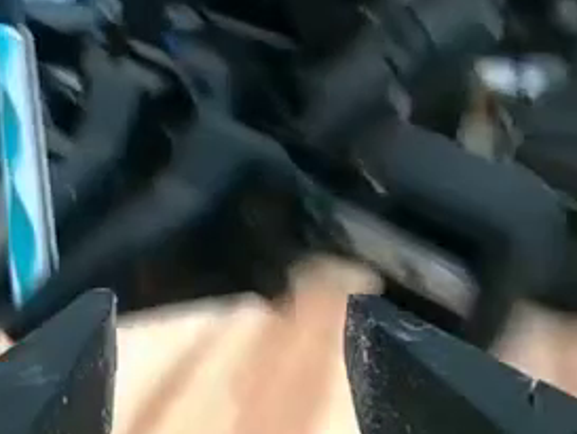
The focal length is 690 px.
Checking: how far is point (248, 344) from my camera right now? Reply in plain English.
Depth: 20.4 inches.
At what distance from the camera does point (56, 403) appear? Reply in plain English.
2.7 inches or so.
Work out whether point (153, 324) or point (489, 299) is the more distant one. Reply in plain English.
Point (153, 324) is deeper.
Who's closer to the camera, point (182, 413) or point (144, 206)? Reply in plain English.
Going with point (144, 206).
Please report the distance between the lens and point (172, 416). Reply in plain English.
I'd say 17.3 inches.
